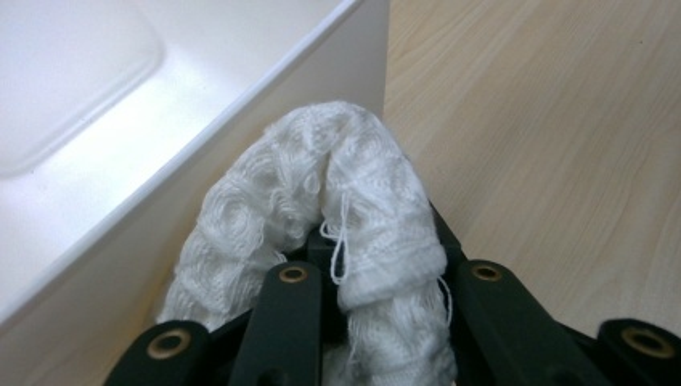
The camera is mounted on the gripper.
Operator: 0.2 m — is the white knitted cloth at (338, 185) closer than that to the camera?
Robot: Yes.
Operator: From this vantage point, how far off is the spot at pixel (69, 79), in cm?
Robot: 26.4 cm.
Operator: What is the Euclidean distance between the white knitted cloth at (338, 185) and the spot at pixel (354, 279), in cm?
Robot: 2.1 cm.
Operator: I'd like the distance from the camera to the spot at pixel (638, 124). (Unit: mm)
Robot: 231 mm.
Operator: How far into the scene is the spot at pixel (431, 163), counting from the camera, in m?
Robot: 0.232 m.
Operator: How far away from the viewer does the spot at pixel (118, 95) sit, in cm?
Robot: 28.7 cm.
